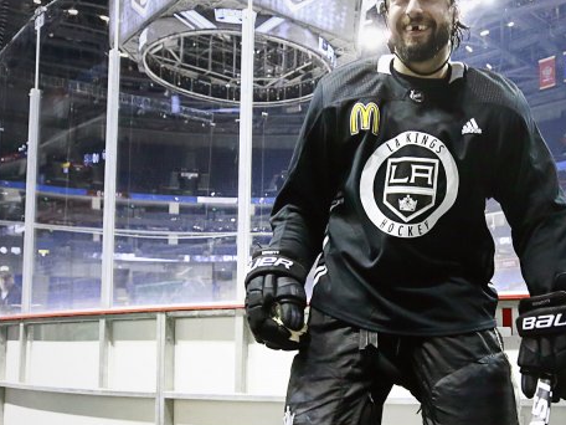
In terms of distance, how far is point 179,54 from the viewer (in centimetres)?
899

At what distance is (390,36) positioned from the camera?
1.57m

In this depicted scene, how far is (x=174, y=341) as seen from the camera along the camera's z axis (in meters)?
4.39

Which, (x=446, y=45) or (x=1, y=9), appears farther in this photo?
(x=1, y=9)

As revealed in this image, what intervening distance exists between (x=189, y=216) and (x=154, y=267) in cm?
296

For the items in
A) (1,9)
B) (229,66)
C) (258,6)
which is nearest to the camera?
(258,6)

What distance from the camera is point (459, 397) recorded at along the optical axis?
1.27 metres

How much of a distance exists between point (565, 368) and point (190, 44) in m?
8.44

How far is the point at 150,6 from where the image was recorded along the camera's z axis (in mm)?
7115

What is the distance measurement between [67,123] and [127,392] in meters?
4.27

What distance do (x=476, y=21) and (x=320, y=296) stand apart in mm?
4868

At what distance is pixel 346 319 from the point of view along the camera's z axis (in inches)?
54.9

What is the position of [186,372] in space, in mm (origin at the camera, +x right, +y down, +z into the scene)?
(-597, 1111, 4271)

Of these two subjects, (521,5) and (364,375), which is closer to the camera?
(364,375)

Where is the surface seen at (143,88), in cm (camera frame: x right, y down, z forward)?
(-159, -150, 841)

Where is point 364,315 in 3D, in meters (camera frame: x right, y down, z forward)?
(0.20, 0.25, 1.38)

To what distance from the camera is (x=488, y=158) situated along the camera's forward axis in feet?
4.72

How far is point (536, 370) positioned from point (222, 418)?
119 inches

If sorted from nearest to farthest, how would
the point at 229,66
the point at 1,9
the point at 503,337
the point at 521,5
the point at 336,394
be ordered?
the point at 336,394, the point at 503,337, the point at 521,5, the point at 229,66, the point at 1,9

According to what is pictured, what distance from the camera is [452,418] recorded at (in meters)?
1.26

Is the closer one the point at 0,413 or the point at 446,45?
the point at 446,45

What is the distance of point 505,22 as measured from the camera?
5637 millimetres

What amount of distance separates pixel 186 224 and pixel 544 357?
8.35m
